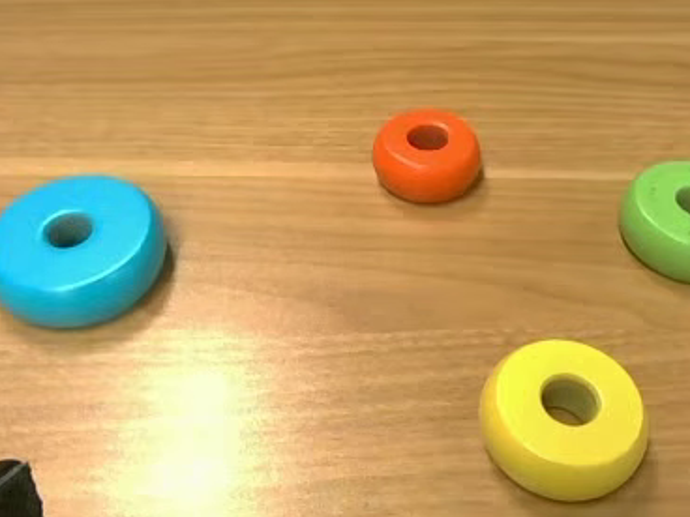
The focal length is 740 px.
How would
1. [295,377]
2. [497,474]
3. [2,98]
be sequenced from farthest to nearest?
[2,98]
[295,377]
[497,474]

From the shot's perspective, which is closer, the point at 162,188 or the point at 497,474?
the point at 497,474

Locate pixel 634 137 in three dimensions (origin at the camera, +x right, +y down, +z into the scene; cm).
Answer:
(12.9, -5.4, 31.9)

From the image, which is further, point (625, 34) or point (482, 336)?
point (625, 34)

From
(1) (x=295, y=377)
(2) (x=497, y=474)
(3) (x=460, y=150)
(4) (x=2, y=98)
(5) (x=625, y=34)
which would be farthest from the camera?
(5) (x=625, y=34)

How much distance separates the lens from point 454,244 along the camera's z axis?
27.7 cm

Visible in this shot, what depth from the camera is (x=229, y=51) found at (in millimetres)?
369

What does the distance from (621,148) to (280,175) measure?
0.15 meters

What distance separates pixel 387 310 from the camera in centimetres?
25.7

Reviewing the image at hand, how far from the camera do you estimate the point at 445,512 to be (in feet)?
0.68

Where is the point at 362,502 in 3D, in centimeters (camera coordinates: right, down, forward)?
(0.5, 7.0, 20.9)

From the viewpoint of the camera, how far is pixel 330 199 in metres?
0.29

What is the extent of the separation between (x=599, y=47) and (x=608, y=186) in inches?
4.28

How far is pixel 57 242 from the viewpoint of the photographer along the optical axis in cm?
26.2

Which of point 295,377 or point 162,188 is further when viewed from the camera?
point 162,188

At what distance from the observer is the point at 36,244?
25.1 centimetres

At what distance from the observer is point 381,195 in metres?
0.30

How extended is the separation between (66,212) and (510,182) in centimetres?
17.1

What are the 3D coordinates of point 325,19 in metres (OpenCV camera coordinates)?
(-0.010, -0.127, 0.388)

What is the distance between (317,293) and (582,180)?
0.12 metres

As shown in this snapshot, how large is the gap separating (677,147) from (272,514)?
0.762 ft

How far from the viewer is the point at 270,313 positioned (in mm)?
256

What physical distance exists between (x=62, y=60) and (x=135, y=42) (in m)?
0.04
